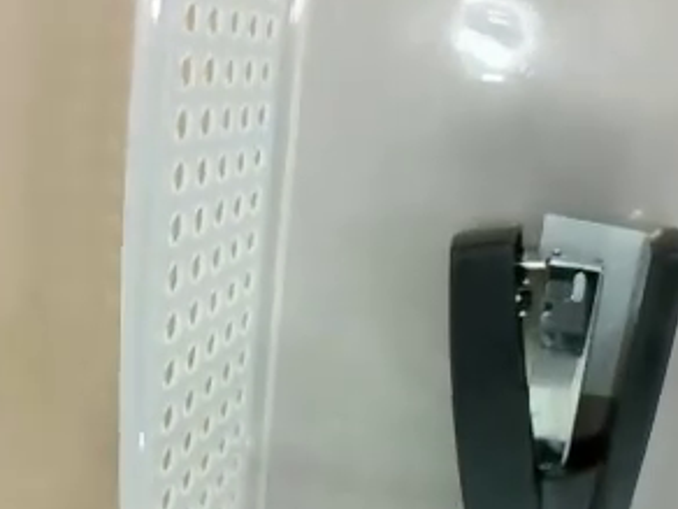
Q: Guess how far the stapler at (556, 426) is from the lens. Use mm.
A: ~223 mm
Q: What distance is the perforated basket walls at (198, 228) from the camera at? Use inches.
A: ~8.1 in
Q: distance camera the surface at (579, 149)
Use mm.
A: ~226 mm
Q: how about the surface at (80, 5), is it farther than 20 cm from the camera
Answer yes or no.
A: yes
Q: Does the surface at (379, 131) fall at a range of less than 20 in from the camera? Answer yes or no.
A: yes
